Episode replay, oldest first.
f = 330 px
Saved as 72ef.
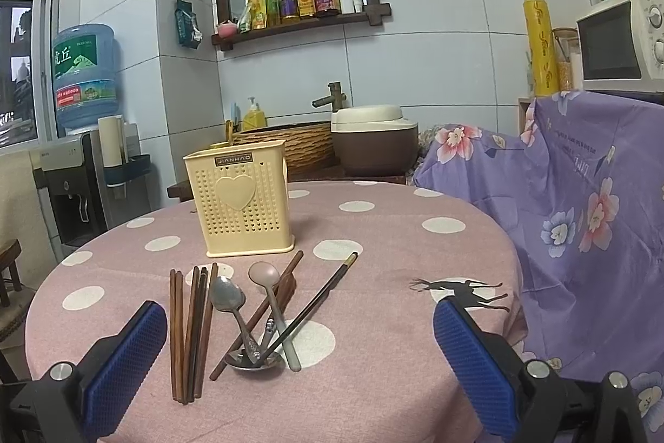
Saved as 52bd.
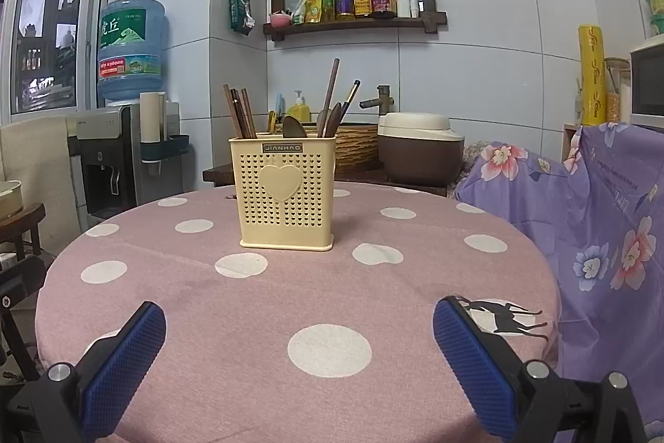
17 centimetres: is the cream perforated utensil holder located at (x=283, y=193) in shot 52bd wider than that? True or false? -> false
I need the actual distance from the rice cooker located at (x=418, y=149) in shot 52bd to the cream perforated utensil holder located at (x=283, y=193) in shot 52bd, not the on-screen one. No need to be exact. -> 48 centimetres
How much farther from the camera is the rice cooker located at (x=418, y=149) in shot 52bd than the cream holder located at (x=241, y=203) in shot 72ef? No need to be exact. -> 32 centimetres
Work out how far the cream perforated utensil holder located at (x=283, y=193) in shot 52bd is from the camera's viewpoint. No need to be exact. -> 44 centimetres
